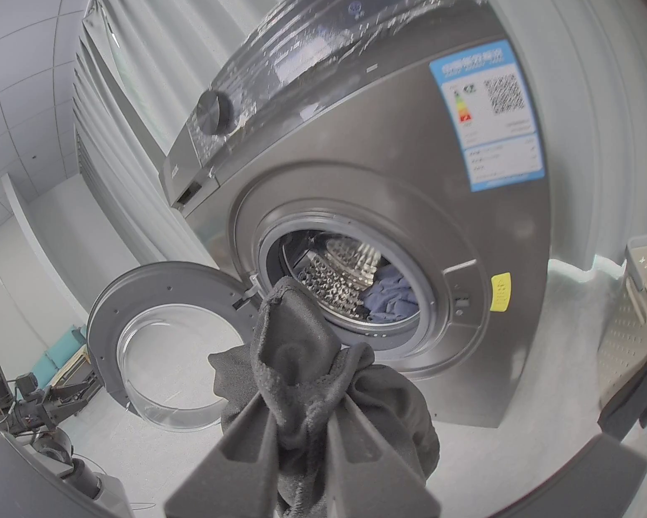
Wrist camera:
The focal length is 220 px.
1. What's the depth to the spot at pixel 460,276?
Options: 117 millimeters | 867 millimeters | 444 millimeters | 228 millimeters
228 millimeters
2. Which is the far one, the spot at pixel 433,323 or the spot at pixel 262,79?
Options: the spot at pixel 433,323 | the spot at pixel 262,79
the spot at pixel 433,323
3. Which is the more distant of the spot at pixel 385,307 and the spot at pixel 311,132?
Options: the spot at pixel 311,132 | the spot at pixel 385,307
the spot at pixel 385,307
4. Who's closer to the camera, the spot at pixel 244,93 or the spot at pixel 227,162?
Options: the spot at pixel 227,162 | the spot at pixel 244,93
the spot at pixel 244,93
